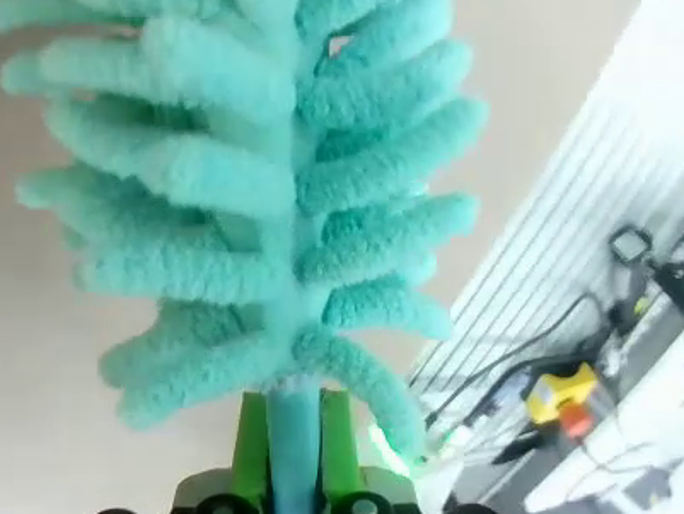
Prompt: The surface at column 253, row 5 is how far from the camera? Tell me briefly.
Response: Seen from the camera, the surface at column 253, row 5 lies at a depth of 86mm.

Prompt: The surface at column 249, row 12 is how far from the camera? Tell me briefly.
Response: Seen from the camera, the surface at column 249, row 12 lies at a depth of 87mm.

Prompt: The surface at column 142, row 449 is how far from the camera? Tell me briefly.
Response: Seen from the camera, the surface at column 142, row 449 lies at a depth of 333mm.

